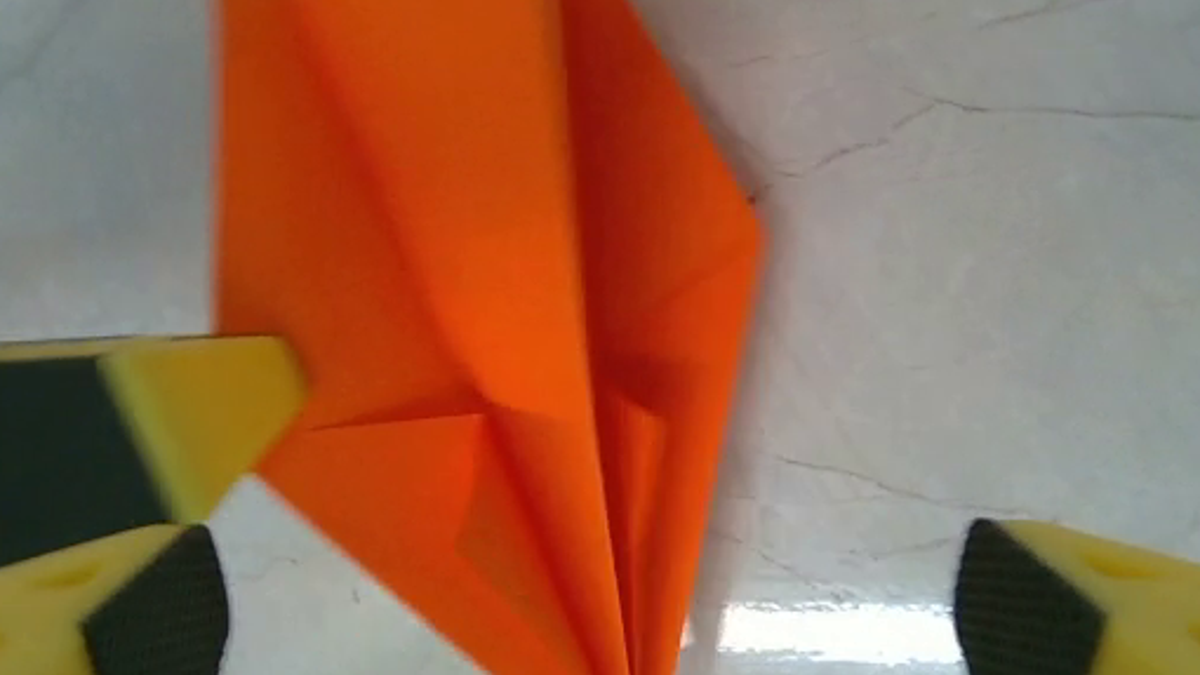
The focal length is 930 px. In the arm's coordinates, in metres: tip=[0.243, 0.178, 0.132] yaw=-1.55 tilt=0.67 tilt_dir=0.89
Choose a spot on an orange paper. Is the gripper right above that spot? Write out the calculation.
Orange paper: at (488, 219)
Going straight down, the gripper lands at: (885, 357)
Offset right in the picture: about -0.069 m
Offset up in the picture: about 0.030 m
Picture right, in the arm's axes = (cos(yaw), sin(yaw)) = (cos(-1.55), sin(-1.55)) = (0.021, -1.000)
Picture up, in the arm's axes = (-sin(yaw), cos(yaw)) = (1.000, 0.021)
Move = offset right * picture right + offset up * picture up = -0.069 * (0.021, -1.000) + 0.030 * (1.000, 0.021) = (0.029, 0.070) m
Goal = tip + move = (0.243, 0.178) + (0.029, 0.070) = (0.272, 0.248) m
Length of the move = sqrt(0.029^2 + 0.070^2) = 0.076 m
Lined up (within 0.02 m)? 0.076 >= 0.02, so no
